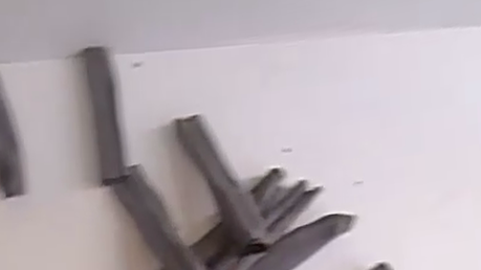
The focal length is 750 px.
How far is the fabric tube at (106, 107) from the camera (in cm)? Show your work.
Edges: (95, 46), (115, 182)
True size ≈ 15.4 cm
Size in the image = √((115 - 95)² + (182 - 46)²) = 137 px
Distance from the camera = focal length × true size / size in the image = 750 × 15.4 / 137 = 84.3 cm
